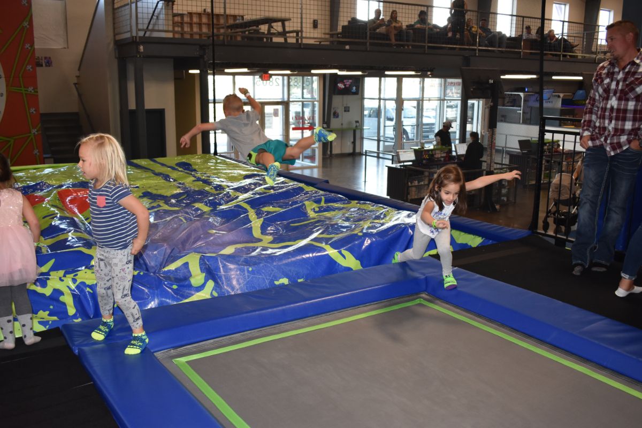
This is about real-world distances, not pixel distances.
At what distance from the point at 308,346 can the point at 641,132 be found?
2.17 meters

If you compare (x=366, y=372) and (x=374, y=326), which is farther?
(x=374, y=326)

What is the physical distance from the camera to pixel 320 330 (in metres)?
2.94

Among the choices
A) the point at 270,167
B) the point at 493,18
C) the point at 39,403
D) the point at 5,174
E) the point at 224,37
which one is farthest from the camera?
the point at 493,18

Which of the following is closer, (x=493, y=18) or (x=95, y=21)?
(x=95, y=21)

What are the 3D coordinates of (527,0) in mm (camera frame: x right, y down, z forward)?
(6111, -6333, 17172)

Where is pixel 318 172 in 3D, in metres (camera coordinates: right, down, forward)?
(-0.07, -0.95, 13.30)

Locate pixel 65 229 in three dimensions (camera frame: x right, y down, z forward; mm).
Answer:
(-1732, 107, 3922)

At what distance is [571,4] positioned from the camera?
1828cm

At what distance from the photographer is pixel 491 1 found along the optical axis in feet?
54.3

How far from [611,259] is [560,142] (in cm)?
1074

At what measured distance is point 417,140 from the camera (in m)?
16.3

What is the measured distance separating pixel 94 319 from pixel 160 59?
837cm

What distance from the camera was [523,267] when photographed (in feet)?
12.1

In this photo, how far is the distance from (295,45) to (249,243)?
627 cm

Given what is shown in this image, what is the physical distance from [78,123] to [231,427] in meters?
10.7

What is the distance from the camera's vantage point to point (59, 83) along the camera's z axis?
11383mm

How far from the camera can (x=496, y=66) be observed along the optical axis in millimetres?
12062

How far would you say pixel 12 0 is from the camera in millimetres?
8586

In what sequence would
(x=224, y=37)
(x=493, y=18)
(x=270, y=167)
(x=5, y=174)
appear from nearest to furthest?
(x=5, y=174)
(x=270, y=167)
(x=224, y=37)
(x=493, y=18)

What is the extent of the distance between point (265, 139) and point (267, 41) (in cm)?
506

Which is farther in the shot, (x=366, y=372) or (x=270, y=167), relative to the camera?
(x=270, y=167)

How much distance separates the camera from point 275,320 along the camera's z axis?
2982mm
